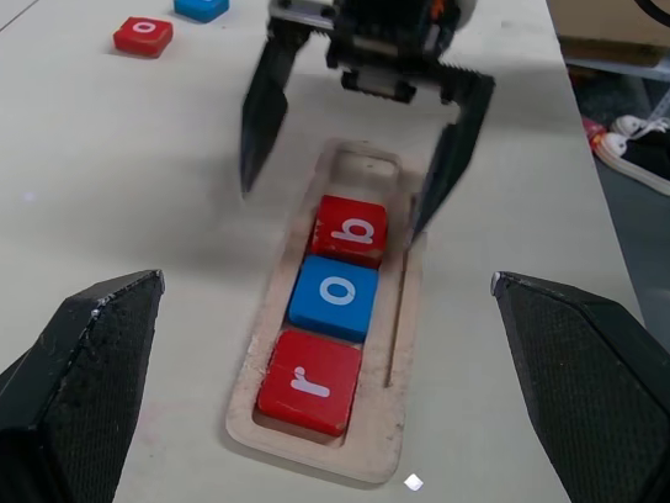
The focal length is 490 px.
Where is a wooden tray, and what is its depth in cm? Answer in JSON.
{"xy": [318, 454], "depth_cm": 16.1}
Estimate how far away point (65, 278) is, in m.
0.20
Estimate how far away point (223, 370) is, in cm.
18.0
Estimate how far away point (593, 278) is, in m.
0.22
